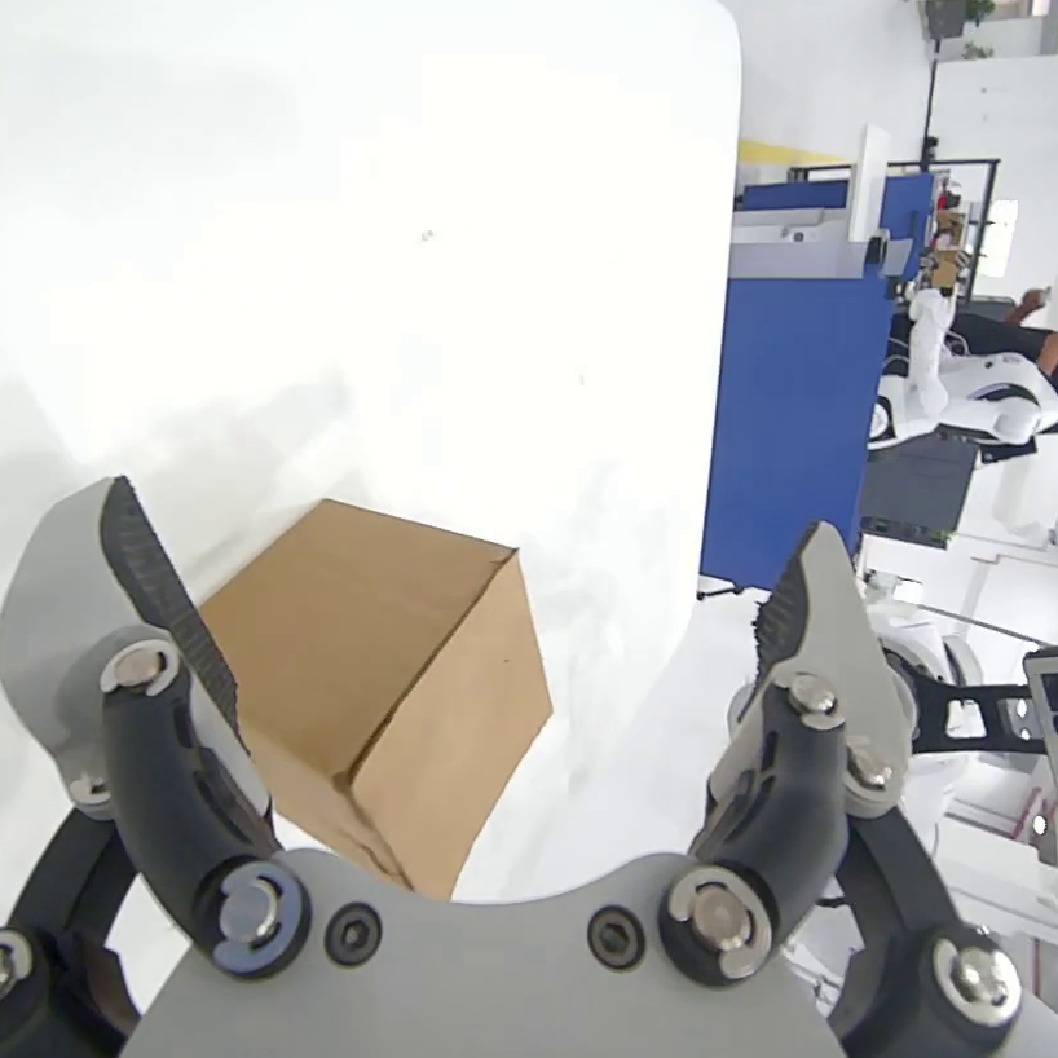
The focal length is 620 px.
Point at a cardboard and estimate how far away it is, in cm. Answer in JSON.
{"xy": [380, 647], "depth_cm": 16.7}
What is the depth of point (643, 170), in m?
0.392
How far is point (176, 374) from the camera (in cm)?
16.9
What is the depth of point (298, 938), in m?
0.056
